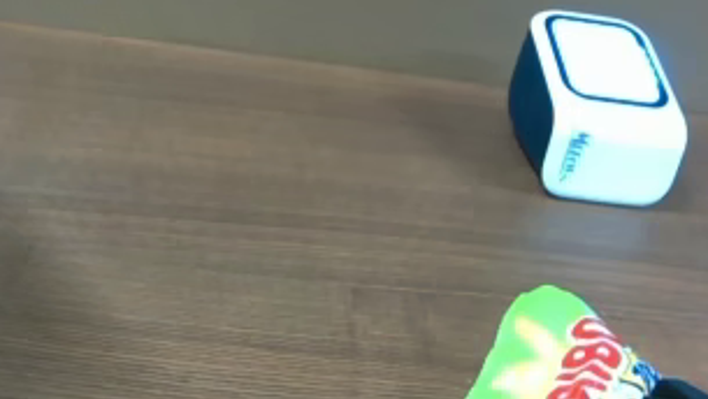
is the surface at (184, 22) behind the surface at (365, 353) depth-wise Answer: Yes.
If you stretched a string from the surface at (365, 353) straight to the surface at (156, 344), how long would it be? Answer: 9.6 cm.
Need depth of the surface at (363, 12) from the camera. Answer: 60.8 cm.
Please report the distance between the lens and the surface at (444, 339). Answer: 37.7 cm.
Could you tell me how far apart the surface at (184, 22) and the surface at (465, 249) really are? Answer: 30.5 cm.
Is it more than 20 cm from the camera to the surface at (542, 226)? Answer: Yes.
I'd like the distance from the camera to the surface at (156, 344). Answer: 33.4 cm.
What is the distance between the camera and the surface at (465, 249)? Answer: 44.5 cm.
